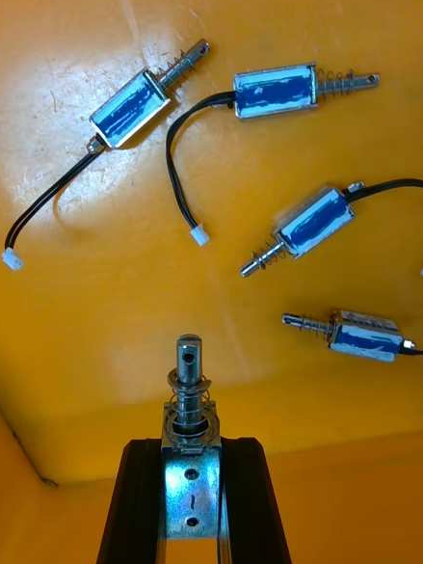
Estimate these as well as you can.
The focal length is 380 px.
Prompt: So how far away from us is the surface at (253,177) in this picture in m?
Response: 0.163 metres.

Prompt: Using depth, how far is the surface at (122,329) from the surface at (66,112) in m?
Response: 0.107 metres.

Prompt: the surface at (102,161) further than 0.32 metres from cam
Yes or no?
Response: No.

Prompt: is the surface at (159,67) nearer to camera compared to the surface at (414,523)
Yes or no?
Response: Yes.

Prompt: is the surface at (122,329) more distant from the lens than the surface at (66,112)
Yes or no?
Response: Yes.

Prompt: In this picture, how far from the camera is the surface at (363,195) in m?
Response: 0.149 metres.

Prompt: Next, the distance between the surface at (363,195) and the surface at (414,523). (Unit: m)
Response: 0.145 metres.

